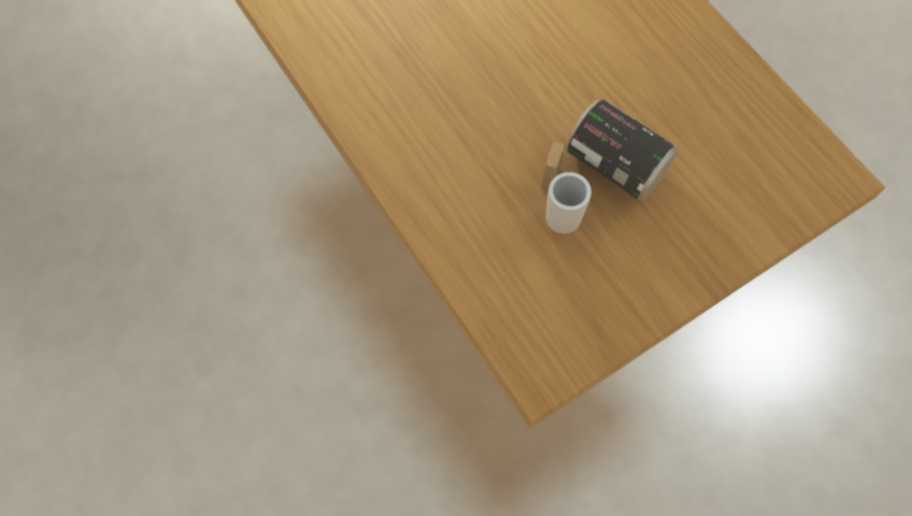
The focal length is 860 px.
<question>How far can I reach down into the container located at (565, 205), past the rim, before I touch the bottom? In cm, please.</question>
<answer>7</answer>
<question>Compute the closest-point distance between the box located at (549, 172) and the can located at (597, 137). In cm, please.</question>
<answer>1</answer>
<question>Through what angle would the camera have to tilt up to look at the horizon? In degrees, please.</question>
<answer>68</answer>
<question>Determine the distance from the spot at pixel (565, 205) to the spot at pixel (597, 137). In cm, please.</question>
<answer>10</answer>
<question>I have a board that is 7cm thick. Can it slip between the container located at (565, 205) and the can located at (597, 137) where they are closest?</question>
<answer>no</answer>
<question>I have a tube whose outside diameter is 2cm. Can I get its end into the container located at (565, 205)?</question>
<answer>yes</answer>
